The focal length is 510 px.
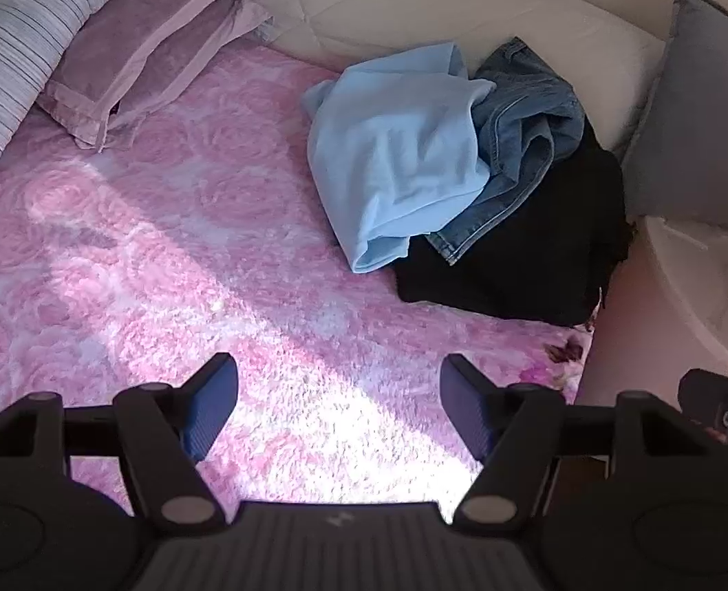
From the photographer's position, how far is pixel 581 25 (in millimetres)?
749

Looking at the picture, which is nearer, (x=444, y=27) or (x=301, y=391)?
(x=301, y=391)

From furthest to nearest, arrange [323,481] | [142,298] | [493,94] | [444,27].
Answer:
1. [444,27]
2. [493,94]
3. [142,298]
4. [323,481]

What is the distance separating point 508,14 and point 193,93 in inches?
22.63

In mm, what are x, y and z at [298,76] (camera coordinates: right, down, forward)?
(-120, -408, 886)

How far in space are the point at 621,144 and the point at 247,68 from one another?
71.0cm

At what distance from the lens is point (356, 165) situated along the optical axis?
2.324 ft

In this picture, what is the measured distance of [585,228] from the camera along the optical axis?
0.64m

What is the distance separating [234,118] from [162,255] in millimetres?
298

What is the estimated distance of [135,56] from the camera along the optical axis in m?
0.65

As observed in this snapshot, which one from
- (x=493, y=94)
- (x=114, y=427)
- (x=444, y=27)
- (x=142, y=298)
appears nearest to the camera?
(x=114, y=427)

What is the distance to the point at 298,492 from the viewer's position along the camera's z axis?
1.564ft

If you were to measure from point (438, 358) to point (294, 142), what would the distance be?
414 millimetres

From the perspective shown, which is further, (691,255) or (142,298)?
(691,255)

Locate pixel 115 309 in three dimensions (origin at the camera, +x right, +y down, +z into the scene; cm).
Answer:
(-29.2, 2.3, 55.2)

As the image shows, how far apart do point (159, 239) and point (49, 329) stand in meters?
0.19

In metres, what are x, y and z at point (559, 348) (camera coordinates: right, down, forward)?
(0.254, 0.073, 0.629)

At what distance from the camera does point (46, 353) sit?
1.640 ft

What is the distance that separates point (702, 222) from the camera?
85.5 cm

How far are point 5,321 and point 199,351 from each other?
25.1cm

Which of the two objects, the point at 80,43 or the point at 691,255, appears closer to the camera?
the point at 80,43

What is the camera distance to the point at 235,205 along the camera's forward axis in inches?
26.71

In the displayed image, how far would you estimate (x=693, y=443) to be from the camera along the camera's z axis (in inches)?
2.92
